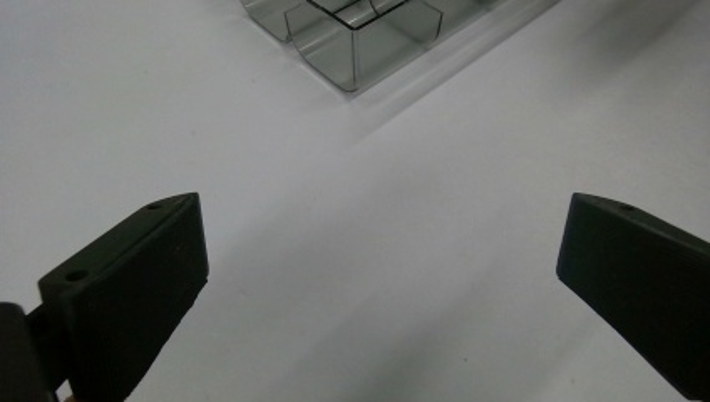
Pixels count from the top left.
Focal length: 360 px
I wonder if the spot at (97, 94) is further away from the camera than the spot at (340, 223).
yes
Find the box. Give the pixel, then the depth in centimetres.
(360, 41), 16.5 centimeters
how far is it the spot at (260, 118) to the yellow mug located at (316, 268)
yellow mug not found
